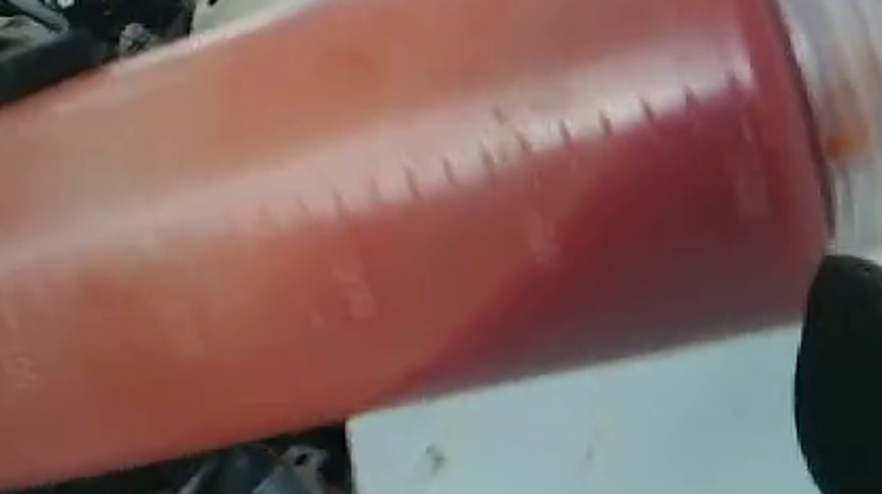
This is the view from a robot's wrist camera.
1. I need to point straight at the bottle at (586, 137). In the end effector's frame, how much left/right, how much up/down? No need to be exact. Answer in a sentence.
It's 3 cm to the right and 2 cm up.
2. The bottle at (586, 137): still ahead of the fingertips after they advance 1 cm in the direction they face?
yes
